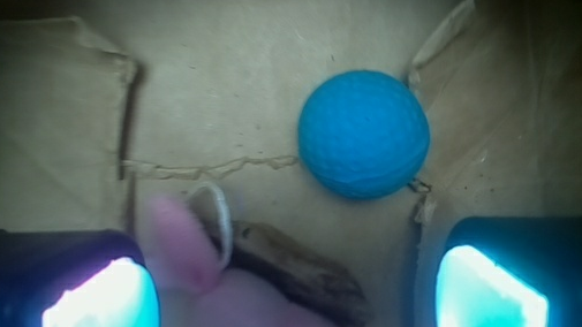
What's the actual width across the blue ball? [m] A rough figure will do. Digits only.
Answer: 0.04
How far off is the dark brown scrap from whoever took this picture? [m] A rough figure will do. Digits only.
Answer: 0.12
